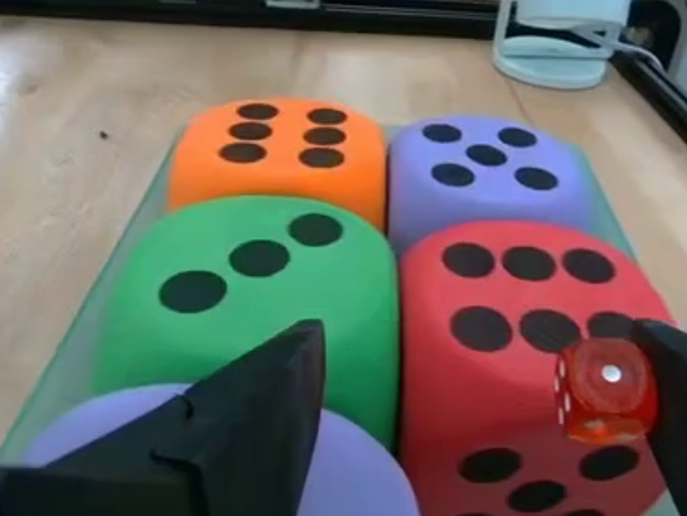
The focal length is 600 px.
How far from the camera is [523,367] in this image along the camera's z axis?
0.468ft

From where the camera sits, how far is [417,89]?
1.550ft

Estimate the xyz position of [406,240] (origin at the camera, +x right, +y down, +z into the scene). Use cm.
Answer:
(2.2, -0.6, 20.9)

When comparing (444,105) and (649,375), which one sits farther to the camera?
(444,105)

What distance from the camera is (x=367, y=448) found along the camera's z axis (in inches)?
5.03

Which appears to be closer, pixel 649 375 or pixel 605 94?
pixel 649 375

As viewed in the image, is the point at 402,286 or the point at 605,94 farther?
the point at 605,94

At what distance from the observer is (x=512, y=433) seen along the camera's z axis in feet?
0.474

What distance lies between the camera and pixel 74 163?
0.376 meters

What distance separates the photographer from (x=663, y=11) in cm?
54.7

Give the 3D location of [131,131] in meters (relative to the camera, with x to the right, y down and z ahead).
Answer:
(-0.135, -0.082, 0.406)

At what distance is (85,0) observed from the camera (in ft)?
1.815

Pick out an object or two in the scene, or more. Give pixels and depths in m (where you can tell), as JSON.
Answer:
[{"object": "flat translucent green square", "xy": [65, 378]}, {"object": "red die", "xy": [535, 378], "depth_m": 0.141}, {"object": "tiny red cube", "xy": [606, 391], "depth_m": 0.091}]

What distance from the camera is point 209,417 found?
0.236 ft

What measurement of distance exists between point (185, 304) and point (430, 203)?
0.297 feet

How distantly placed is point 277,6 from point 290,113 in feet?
1.142

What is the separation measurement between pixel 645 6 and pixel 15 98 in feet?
1.773

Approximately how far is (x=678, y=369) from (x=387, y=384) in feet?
0.273
